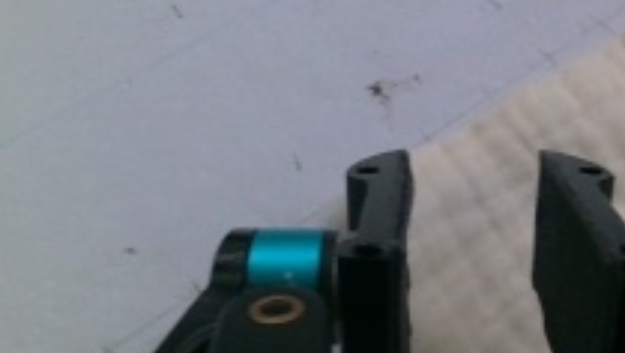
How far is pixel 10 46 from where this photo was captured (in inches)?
6.75

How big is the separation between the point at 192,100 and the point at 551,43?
9.0cm

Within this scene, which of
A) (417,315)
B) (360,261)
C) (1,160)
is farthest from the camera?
(1,160)

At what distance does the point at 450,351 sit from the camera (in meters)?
0.123

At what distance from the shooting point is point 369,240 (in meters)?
0.076

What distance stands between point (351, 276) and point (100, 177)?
92mm

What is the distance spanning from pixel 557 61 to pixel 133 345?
0.380ft

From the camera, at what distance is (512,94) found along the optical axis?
0.152m

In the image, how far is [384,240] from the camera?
7.5 centimetres

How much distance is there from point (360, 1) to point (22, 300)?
104 mm

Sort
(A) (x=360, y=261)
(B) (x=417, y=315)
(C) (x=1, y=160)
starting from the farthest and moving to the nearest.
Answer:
(C) (x=1, y=160) > (B) (x=417, y=315) > (A) (x=360, y=261)

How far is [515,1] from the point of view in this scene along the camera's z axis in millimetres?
167

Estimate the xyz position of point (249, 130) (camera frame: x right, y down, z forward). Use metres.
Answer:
(-0.014, -0.011, 0.153)

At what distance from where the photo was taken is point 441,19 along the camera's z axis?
165 millimetres

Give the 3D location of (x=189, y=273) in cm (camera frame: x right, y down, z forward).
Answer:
(-2.4, 2.0, 13.7)

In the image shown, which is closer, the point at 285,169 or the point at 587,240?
the point at 587,240

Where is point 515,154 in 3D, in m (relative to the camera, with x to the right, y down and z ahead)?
(0.046, -0.005, 0.142)

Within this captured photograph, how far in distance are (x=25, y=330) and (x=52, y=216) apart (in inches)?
0.96

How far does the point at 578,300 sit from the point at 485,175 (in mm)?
63

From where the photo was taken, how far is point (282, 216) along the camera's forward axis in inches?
5.56

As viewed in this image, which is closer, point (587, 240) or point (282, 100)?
point (587, 240)

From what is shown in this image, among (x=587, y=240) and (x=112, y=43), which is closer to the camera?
(x=587, y=240)

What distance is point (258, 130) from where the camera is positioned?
15.3 centimetres
